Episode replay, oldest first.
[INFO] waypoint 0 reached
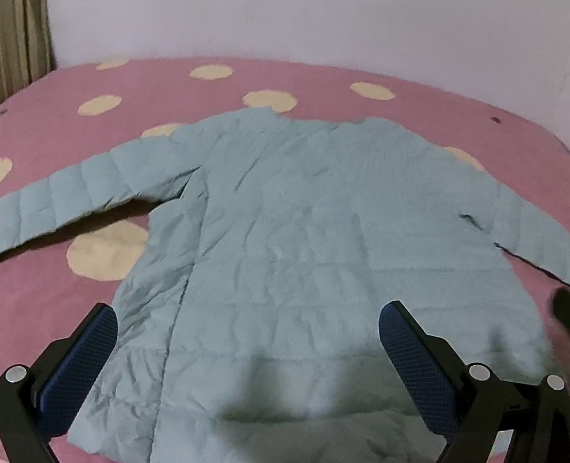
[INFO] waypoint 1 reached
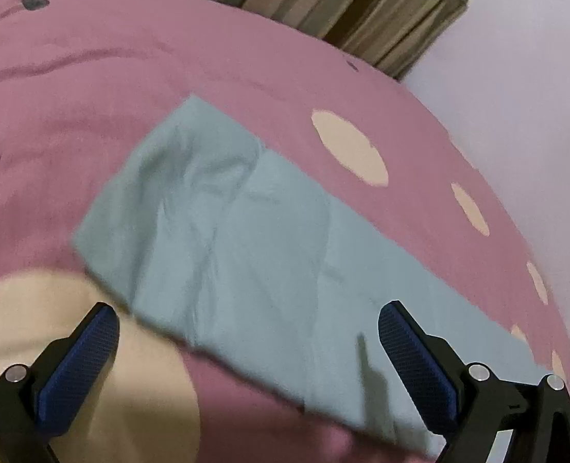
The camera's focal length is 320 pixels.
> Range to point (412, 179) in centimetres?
35.7 centimetres
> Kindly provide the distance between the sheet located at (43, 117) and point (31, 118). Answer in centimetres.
0.7 centimetres
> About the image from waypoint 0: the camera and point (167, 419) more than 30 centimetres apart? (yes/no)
no
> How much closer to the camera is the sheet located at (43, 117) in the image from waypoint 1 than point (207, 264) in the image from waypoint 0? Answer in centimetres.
16.5 centimetres
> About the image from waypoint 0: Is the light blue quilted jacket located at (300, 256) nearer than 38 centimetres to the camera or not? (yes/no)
yes
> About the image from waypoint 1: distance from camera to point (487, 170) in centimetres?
68.4 centimetres
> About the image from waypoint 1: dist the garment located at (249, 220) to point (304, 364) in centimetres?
7.3 centimetres
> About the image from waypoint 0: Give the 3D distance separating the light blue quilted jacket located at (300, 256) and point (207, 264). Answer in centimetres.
8.8 centimetres
